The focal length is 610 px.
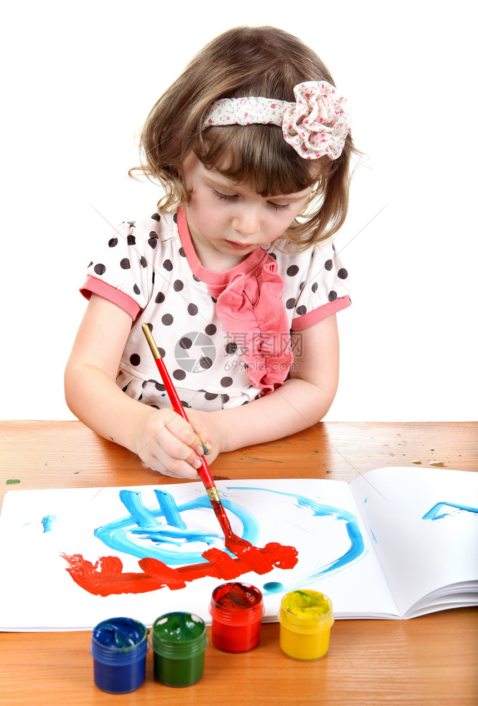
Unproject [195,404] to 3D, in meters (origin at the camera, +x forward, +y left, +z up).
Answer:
(1.05, 0.07, -0.09)

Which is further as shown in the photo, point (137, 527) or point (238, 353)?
point (238, 353)

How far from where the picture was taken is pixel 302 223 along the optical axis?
1.05m

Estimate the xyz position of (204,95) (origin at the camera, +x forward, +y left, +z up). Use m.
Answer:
(0.82, 0.05, 0.34)

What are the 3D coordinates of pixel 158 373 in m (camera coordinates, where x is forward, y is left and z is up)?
(1.03, 0.13, -0.03)

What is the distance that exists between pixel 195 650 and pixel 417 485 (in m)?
0.39

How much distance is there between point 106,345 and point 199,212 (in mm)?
248

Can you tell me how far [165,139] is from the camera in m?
0.92

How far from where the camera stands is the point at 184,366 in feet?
3.42

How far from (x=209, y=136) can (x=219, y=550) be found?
52 centimetres

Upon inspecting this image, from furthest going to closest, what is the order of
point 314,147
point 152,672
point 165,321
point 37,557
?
point 165,321, point 314,147, point 37,557, point 152,672

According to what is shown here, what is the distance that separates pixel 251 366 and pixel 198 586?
0.51m

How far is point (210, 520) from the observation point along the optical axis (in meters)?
0.70

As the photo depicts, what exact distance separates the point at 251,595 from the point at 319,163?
58cm

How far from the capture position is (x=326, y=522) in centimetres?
70

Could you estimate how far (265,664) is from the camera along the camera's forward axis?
499 mm

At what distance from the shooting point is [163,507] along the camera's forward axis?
0.72 metres

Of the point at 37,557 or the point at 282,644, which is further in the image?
the point at 37,557

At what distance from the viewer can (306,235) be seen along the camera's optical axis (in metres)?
1.04

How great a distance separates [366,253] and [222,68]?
866 mm

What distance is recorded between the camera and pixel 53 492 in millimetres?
736

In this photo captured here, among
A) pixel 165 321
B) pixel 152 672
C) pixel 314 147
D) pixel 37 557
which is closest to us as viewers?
pixel 152 672
